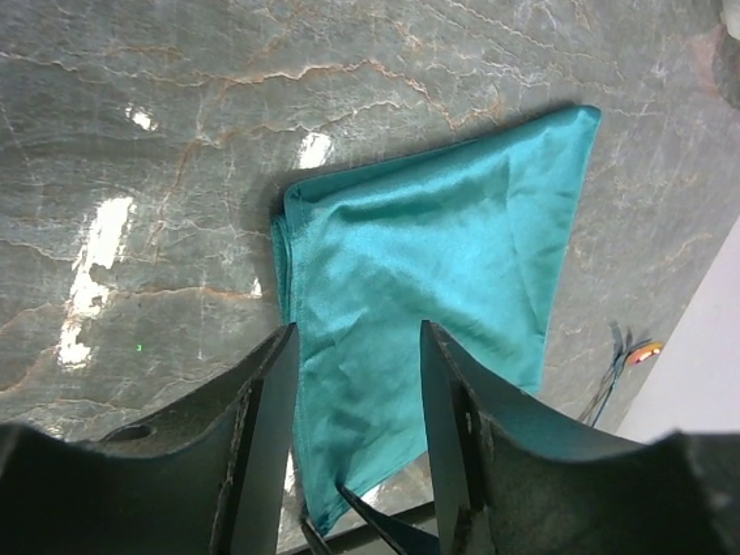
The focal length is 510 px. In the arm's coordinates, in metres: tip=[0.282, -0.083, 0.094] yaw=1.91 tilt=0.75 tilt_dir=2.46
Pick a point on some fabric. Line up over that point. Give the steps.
Fabric: pixel (450, 237)
Where the gripper would land: (226, 233)
Error right in the image ≈ 0.132 m
Error up in the image ≈ -0.040 m
Image right, in the arm's axes = (cos(yaw), sin(yaw)) = (cos(1.91), sin(1.91)) = (-0.333, 0.943)
Image up, in the arm's axes = (-sin(yaw), cos(yaw)) = (-0.943, -0.333)
Move = error right × image right + error up × image up = 0.132 × (-0.333, 0.943) + (-0.040) × (-0.943, -0.333) = (-0.006, 0.138) m
Goal = tip + move = (0.282, -0.083) + (-0.006, 0.138) = (0.276, 0.055) m
Distance to move = √((-0.006)² + 0.138²) = 0.138 m
Lined up already (within 0.02 m)? 0.138 ≥ 0.02, so no
